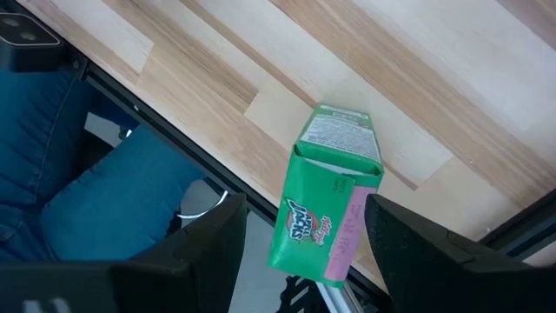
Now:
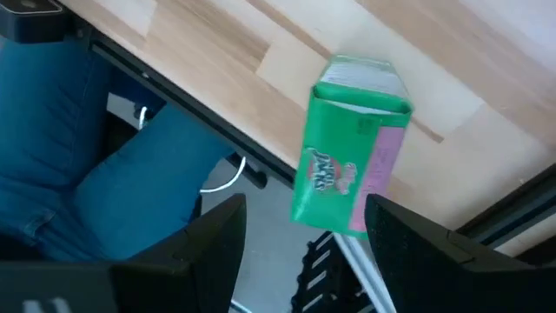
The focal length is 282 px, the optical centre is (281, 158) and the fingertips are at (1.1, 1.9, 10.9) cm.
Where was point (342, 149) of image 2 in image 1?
[319, 203]
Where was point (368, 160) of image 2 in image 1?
[343, 215]
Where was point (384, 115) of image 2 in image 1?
[357, 175]
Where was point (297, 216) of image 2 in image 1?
[275, 263]
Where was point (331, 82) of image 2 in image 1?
[311, 141]
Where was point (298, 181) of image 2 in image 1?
[277, 229]
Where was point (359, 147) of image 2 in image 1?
[334, 203]
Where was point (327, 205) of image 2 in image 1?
[305, 253]
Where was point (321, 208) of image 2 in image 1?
[299, 255]
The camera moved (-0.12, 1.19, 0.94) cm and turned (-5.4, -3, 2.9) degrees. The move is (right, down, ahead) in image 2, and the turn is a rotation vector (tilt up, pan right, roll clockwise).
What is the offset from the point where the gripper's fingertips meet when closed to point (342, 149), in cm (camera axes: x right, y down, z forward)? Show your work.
Match in image 1: (319, 203)
Lens distortion: small
Corrected for the turn = (319, 203) rotated by (5.4, 3, -2.9) degrees = (335, 174)
Shift in y = 174 − 149 = 25 px
Pixels from centre = 174 − 158 = 16 px
Depth = (focal length × move down − pixels from centre × move ahead) / shift = (282 × 1.19 − 16 × 0.94) / 25 = (335.58 − 15.04) / 25 = 320.54 / 25 = 12.8 cm
Right of the camera = (x − centre x) × depth / focal length = (342 − 281) × 12.8 / 282 = 2.8 cm
Down from the camera = (y − centre y) × depth / focal length = (149 − 158) × 12.8 / 282 = -0.4 cm
From the fingertips = (right, down, depth) − fingertips = (2.8, -0.4, 12.8) − (1.1, 1.9, 10.9) = (1.7, -2.3, 1.9) cm
Between the fingers? no
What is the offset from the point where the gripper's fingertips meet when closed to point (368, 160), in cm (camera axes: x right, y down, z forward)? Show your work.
Match in image 1: (343, 215)
Lens distortion: small
Corrected for the turn = (343, 215) rotated by (5.4, 3, -2.9) degrees = (360, 185)
Shift in y = 185 − 160 = 25 px
Pixels from centre = 185 − 158 = 27 px
Depth = (focal length × move down − pixels from centre × move ahead) / shift = (282 × 1.19 − 27 × 0.94) / 25 = (335.58 − 25.38) / 25 = 310.2 / 25 = 12.4 cm
Right of the camera = (x − centre x) × depth / focal length = (368 − 281) × 12.4 / 282 = 3.8 cm
Down from the camera = (y − centre y) × depth / focal length = (160 − 158) × 12.4 / 282 = 0.1 cm
From the fingertips = (right, down, depth) − fingertips = (3.8, 0.1, 12.4) − (1.1, 1.9, 10.9) = (2.7, -1.8, 1.5) cm
Between the fingers? no
